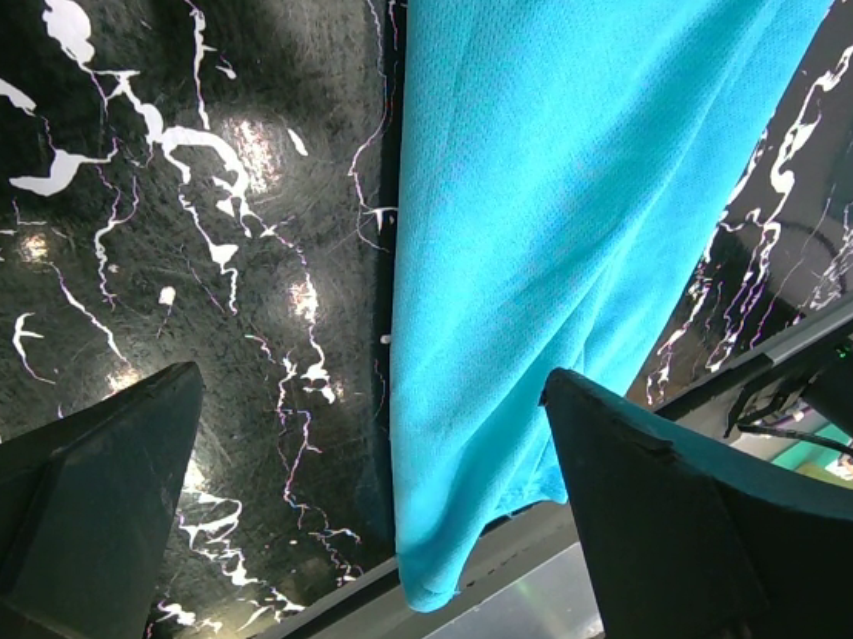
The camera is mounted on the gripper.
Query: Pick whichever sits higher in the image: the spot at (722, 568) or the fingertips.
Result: the fingertips
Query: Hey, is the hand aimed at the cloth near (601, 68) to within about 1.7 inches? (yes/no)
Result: no
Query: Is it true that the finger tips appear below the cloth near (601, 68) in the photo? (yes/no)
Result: yes
